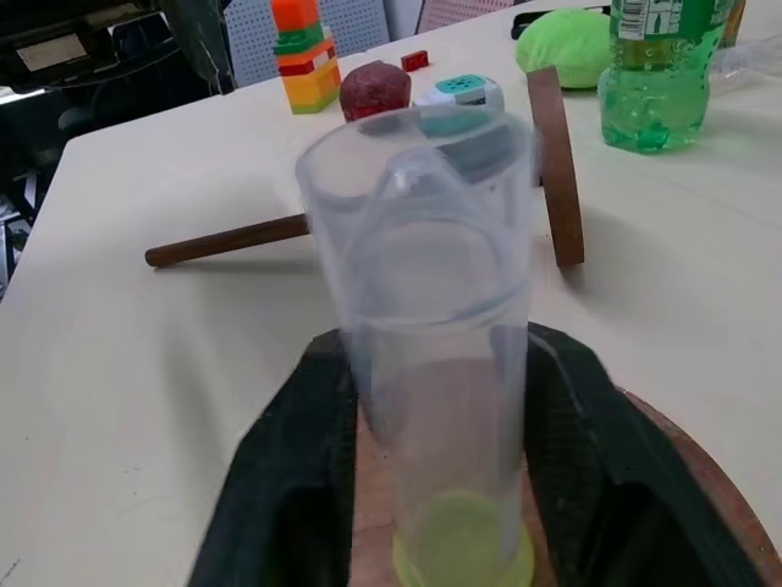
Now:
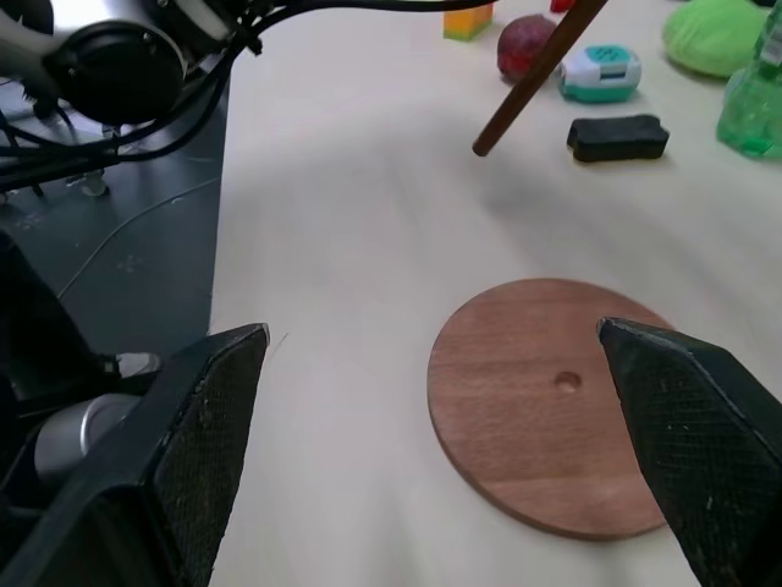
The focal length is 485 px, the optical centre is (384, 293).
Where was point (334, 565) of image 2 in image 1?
out of view
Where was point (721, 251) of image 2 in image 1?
[656, 267]
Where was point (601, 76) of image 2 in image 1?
[458, 104]
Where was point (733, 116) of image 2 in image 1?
[615, 115]
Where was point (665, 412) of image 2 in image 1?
on the gripper
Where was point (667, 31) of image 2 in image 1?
[520, 55]
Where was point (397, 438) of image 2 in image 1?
out of view
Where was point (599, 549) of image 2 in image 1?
out of view
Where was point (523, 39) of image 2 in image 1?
[363, 87]
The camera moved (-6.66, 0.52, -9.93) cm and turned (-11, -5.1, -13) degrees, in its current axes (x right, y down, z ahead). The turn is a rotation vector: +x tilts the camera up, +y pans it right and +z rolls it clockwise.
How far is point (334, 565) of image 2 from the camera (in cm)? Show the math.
Match in image 1: out of view, so can't triangulate
Estimated depth ≈ 20.2 cm
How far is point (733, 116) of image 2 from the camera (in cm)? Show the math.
Match in image 1: (615, 115)
Lens distortion: small
Corrected for the turn = (615, 115) rotated by (11, 5.1, 13) degrees = (745, 60)
Disparity in y = 60 - 116 = -56 px
Pixels from centre = 60 - 293 = -233 px
Depth = (focal length · move down - pixels from centre · move ahead) / disparity = (485 · 0.52 - (-233) · (-9.93)) / (-56) = (252.2 - 2313.69) / (-56) = -2061.49 / (-56) = 36.8 cm
